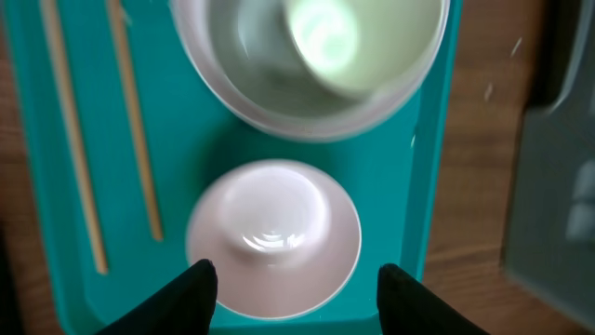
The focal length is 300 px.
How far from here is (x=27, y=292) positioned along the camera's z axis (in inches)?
9.71

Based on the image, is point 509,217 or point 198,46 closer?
point 198,46

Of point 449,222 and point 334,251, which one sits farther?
point 449,222

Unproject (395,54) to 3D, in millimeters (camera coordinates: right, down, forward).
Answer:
(73, -85, 224)

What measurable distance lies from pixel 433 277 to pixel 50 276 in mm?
337

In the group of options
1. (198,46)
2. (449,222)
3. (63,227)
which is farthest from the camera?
(449,222)

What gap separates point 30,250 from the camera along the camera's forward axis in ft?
0.784

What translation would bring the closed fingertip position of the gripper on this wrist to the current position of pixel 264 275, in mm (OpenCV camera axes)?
(-26, 53, 148)

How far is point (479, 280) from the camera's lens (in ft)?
0.969

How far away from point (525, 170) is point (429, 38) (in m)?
0.148

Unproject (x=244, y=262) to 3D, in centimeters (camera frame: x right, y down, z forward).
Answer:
(-4.2, 7.4, 23.8)

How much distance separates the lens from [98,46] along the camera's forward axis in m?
0.207

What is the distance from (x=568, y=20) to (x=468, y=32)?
0.068 metres

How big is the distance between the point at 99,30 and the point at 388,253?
287 mm

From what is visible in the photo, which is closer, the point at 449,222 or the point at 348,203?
the point at 348,203

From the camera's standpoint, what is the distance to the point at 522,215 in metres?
0.268

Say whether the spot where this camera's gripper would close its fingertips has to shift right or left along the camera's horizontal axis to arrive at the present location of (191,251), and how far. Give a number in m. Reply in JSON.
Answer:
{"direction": "left", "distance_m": 0.071}

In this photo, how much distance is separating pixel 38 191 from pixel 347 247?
0.227 meters

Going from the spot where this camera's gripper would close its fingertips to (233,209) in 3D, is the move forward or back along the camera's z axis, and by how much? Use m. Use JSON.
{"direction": "forward", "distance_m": 0.135}

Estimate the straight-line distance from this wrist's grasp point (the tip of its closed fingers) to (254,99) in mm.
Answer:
139

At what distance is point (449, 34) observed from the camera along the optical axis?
0.729 ft

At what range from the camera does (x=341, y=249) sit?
23.5cm

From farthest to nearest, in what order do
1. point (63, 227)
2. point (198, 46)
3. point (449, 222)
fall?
point (449, 222) > point (63, 227) > point (198, 46)

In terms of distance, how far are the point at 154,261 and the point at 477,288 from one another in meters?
0.304

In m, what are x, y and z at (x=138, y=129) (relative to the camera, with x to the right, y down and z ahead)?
(-0.117, -0.028, 0.221)

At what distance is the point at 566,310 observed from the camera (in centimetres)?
23.8

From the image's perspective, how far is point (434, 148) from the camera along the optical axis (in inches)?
9.47
